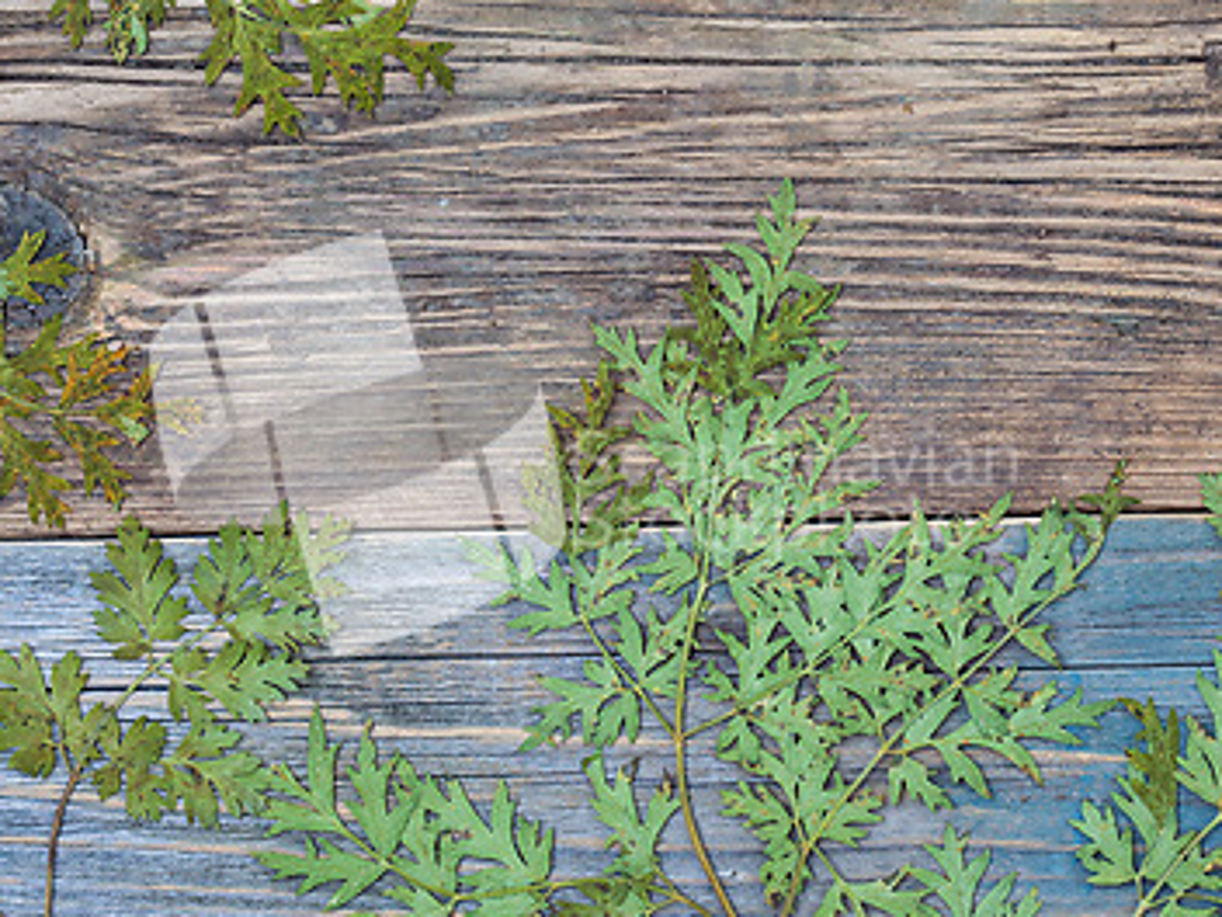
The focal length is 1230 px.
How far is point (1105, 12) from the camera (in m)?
0.256
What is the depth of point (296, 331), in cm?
26.5
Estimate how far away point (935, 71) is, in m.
0.258
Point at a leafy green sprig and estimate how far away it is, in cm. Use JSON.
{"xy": [702, 679], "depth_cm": 26.1}
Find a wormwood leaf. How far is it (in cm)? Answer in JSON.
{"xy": [456, 884], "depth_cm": 25.7}
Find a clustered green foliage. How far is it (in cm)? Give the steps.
Pixel: (178, 654)
Edges: (32, 776), (335, 533)
Size in the image = sqrt((335 - 32)**2 + (776 - 533)**2) = 388 px
Actual size ~ 8.2 cm
Depth = focal length * actual size / size in the image = 1230 * 8.2 / 388 = 26.0 cm
